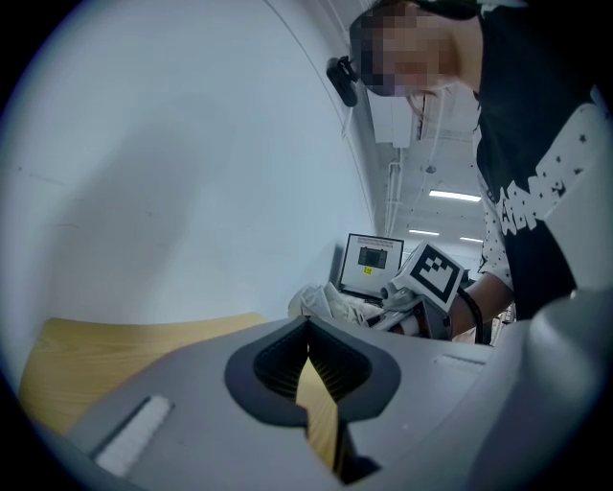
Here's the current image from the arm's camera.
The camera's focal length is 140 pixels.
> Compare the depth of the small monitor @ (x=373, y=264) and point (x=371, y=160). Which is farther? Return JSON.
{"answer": "point (x=371, y=160)"}
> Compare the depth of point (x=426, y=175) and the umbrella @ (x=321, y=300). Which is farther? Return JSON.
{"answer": "point (x=426, y=175)"}
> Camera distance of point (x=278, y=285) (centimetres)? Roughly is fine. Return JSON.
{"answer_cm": 61}
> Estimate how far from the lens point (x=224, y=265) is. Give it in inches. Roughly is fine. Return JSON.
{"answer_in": 15}
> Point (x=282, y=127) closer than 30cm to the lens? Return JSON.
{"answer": false}
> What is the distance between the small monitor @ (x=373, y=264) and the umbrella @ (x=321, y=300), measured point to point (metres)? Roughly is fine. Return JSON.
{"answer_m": 0.96}
